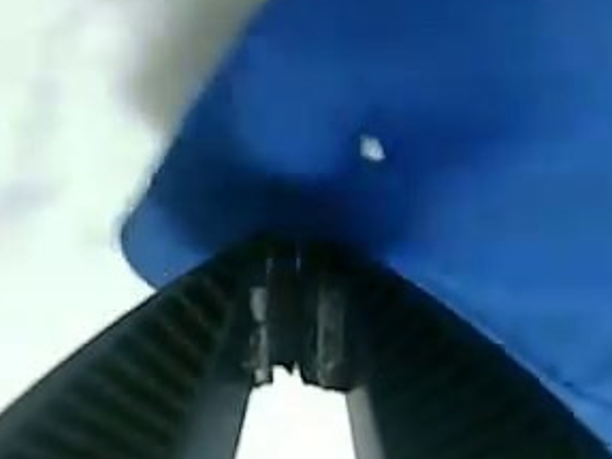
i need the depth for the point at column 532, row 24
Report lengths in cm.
Its depth is about 10.9 centimetres.
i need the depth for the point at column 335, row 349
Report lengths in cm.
Estimated at 12.3 centimetres.
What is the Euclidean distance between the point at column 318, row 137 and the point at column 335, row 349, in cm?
Around 2.7 centimetres, point to point.
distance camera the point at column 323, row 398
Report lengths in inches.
Looks like 6.9 inches.
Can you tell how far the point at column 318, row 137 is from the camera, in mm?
Maybe 125 millimetres.
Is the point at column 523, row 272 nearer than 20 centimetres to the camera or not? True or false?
true
